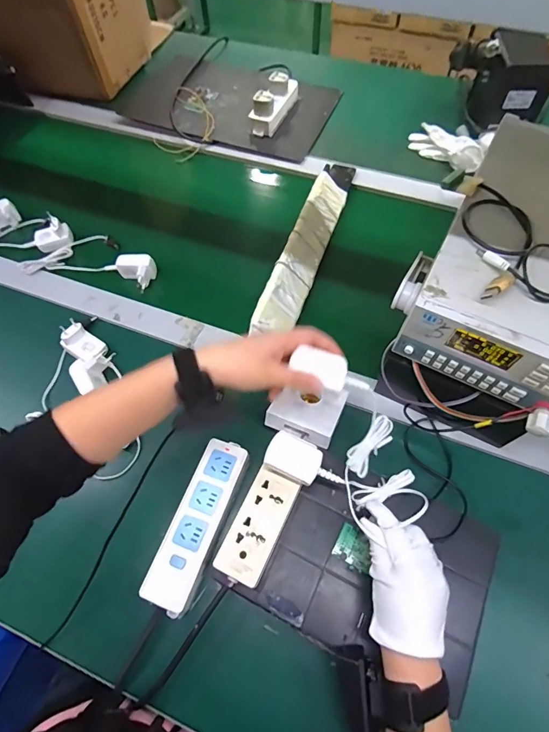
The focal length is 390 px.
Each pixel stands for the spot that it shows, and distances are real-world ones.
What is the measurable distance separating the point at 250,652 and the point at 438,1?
93.85 inches

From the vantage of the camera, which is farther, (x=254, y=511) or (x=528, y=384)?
(x=254, y=511)

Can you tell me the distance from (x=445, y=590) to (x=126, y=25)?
123.4 centimetres

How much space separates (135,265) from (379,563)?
56.4 centimetres

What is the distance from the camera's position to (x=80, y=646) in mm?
424

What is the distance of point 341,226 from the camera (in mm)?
728

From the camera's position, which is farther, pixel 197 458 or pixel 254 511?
pixel 197 458

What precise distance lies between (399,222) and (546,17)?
1.788 metres

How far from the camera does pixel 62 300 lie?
2.157 feet

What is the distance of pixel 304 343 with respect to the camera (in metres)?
0.404

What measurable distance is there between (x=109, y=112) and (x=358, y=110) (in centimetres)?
71.9

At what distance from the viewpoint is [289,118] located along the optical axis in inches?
34.51

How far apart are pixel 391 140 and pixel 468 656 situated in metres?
1.277

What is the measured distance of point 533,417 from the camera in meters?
0.389

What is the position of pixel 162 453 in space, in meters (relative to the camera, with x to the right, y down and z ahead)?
(-0.123, 0.097, 0.433)

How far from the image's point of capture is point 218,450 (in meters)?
0.498

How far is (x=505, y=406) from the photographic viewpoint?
1.373ft

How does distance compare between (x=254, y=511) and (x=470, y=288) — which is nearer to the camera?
(x=470, y=288)

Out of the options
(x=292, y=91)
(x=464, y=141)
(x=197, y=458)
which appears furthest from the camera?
(x=292, y=91)

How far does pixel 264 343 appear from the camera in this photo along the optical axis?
15.23 inches

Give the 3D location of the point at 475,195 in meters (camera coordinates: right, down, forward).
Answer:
(0.225, -0.191, 0.441)

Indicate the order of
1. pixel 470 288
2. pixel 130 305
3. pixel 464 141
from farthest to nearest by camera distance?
pixel 464 141
pixel 130 305
pixel 470 288

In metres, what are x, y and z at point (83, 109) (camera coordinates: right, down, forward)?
(-0.439, -0.590, 0.917)
